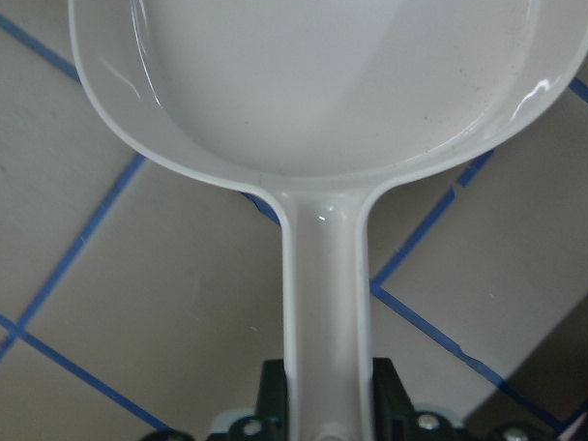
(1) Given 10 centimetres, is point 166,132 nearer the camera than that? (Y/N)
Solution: N.
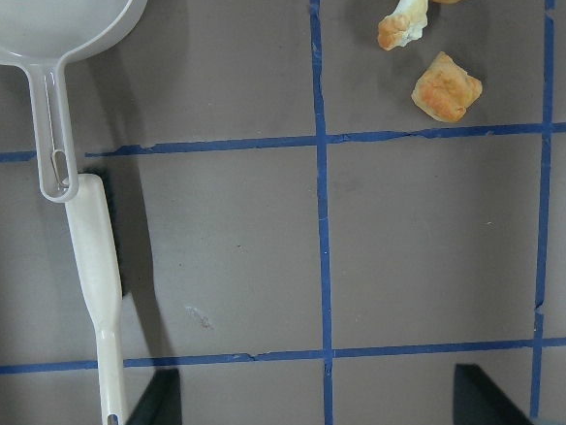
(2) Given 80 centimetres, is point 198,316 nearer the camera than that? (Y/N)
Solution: Y.
